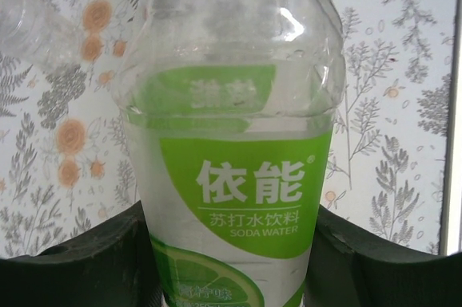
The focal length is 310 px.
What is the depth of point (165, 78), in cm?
6.9
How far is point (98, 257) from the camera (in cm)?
6.9
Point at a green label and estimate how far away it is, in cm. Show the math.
Location: (252, 190)
Edge pixels: (183, 200), (320, 195)
Apparent size = sqrt((320 - 183)^2 + (200 - 195)^2) = 137 px
Physical size ≈ 3.7 cm
Depth = focal length * physical size / apparent size = 310 * 3.7 / 137 = 8.4 cm
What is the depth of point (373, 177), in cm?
27.3
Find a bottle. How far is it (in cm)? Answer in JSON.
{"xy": [229, 89], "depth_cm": 6.8}
